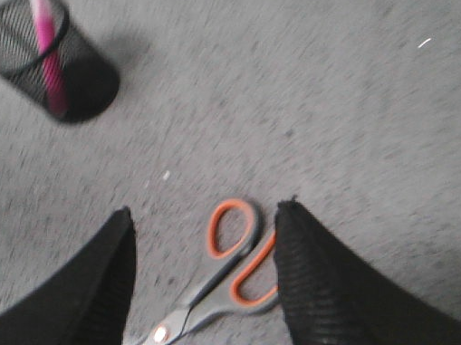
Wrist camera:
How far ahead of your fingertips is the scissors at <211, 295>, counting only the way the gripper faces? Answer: Approximately 13.8 cm.
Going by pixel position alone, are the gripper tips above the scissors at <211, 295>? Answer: Yes.
